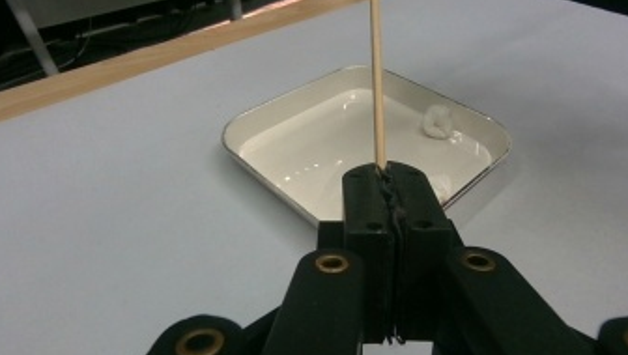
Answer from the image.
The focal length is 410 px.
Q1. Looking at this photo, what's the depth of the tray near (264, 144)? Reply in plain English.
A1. It's 284 millimeters away.

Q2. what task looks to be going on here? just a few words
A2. picking up white lumps with a stick

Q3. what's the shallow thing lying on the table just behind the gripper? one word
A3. tray

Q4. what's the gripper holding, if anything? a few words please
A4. a thin wooden stick

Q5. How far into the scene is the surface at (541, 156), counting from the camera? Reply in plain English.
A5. Roughly 271 millimeters from the viewpoint.

